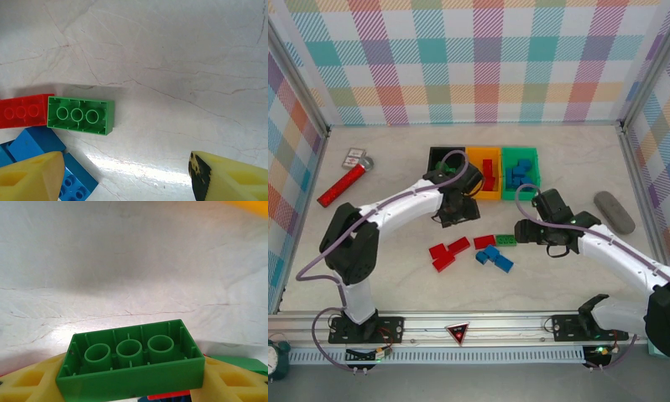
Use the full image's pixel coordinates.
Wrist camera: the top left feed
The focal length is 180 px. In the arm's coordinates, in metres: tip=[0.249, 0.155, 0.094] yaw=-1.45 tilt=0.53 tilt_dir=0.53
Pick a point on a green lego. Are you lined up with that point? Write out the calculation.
Green lego: at (80, 115)
Going straight down, the gripper lands at: (144, 131)
Offset right in the image ≈ -0.060 m
Offset up in the image ≈ 0.017 m
Image right, in the arm's axes = (cos(yaw), sin(yaw)) = (cos(-1.45), sin(-1.45)) = (0.121, -0.993)
Image up, in the arm's axes = (-sin(yaw), cos(yaw)) = (0.993, 0.121)
Move = offset right × image right + offset up × image up = -0.060 × (0.121, -0.993) + 0.017 × (0.993, 0.121) = (0.010, 0.062) m
New position = tip + move = (0.249, 0.155) + (0.010, 0.062) = (0.259, 0.217) m
Distance to move = √(0.010² + 0.062²) = 0.063 m
Lined up (within 0.02 m)? 0.063 ≥ 0.02, so no
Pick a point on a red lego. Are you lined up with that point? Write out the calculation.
Red lego: at (23, 110)
Going straight down, the gripper lands at: (144, 131)
Offset right in the image ≈ -0.128 m
Offset up in the image ≈ 0.022 m
Image right, in the arm's axes = (cos(yaw), sin(yaw)) = (cos(-1.45), sin(-1.45)) = (0.121, -0.993)
Image up, in the arm's axes = (-sin(yaw), cos(yaw)) = (0.993, 0.121)
Move = offset right × image right + offset up × image up = -0.128 × (0.121, -0.993) + 0.022 × (0.993, 0.121) = (0.006, 0.130) m
New position = tip + move = (0.249, 0.155) + (0.006, 0.130) = (0.255, 0.285) m
Distance to move = √(0.006² + 0.130²) = 0.130 m
Lined up (within 0.02 m)? 0.130 ≥ 0.02, so no
